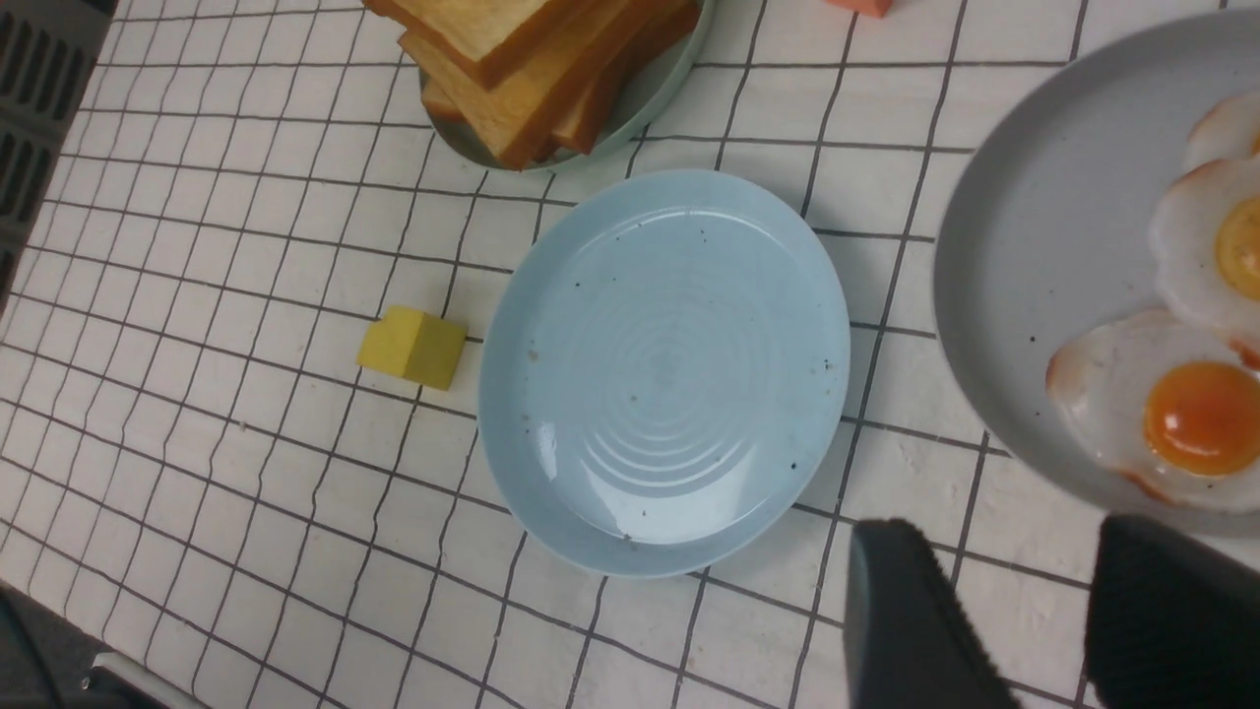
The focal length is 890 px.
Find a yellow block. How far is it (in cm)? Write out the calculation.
Position in the image: (413, 343)
Edge pixels: (367, 331), (458, 359)
Size in the image = √((458 − 367)² + (359 − 331)²) = 95 px
Physical size ≈ 4.9 cm
Depth = focal length × physical size ÷ size in the image = 890 × 4.9 ÷ 95 = 45.9 cm
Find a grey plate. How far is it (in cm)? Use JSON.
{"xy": [1043, 274], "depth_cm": 34.3}
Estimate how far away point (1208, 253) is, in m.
0.303
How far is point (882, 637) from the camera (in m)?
0.082
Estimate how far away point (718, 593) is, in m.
0.379
